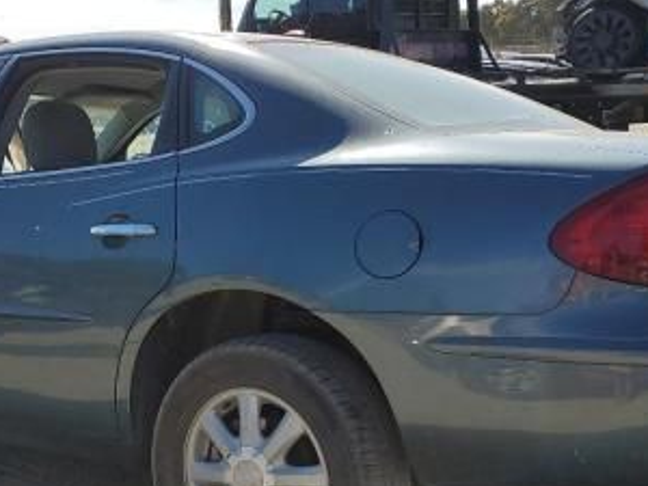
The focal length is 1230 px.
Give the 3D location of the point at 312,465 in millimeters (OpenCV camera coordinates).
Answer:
(-30, 560, 3077)

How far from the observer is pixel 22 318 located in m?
3.56

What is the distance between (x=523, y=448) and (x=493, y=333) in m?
0.28

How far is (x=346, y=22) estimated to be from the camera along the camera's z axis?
12138mm

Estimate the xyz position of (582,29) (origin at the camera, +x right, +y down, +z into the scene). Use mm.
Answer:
(2577, -2137, 12722)

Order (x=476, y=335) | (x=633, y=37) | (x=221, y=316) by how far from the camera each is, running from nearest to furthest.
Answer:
(x=476, y=335), (x=221, y=316), (x=633, y=37)

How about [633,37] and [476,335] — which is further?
[633,37]

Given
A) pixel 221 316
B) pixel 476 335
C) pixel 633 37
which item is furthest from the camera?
pixel 633 37

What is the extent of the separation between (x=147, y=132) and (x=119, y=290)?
0.57 metres

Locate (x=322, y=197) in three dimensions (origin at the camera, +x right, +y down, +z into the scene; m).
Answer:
(0.00, -0.11, 3.06)

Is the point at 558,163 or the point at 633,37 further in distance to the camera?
the point at 633,37

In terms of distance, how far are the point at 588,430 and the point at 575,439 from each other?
0.04m

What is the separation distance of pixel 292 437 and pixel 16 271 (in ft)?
3.45

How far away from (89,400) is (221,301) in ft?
1.65

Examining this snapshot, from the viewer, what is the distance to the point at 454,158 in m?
3.01

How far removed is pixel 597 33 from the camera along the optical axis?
12.7 meters

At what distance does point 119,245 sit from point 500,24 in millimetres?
50593

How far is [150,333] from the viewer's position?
3.37 meters

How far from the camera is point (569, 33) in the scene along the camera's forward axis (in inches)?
504

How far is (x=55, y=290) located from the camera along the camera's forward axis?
348 centimetres

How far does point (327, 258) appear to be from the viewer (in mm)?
3018

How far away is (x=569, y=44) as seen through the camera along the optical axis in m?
12.8
